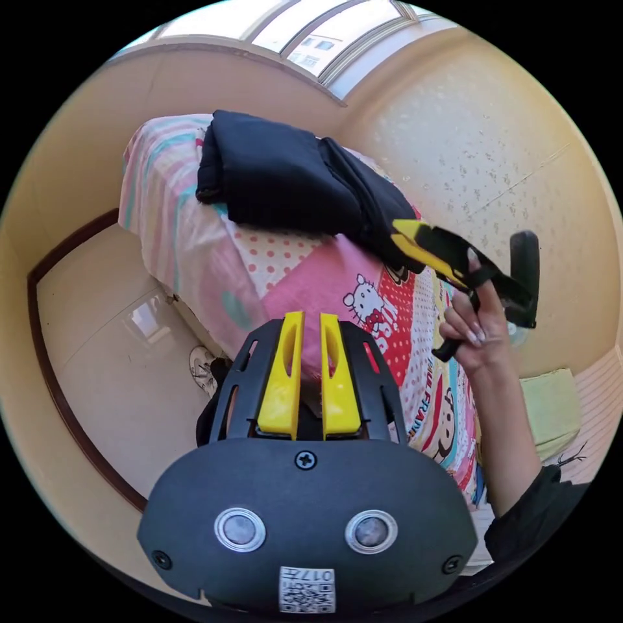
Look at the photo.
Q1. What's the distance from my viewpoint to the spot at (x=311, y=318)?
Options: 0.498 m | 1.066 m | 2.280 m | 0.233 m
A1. 0.233 m

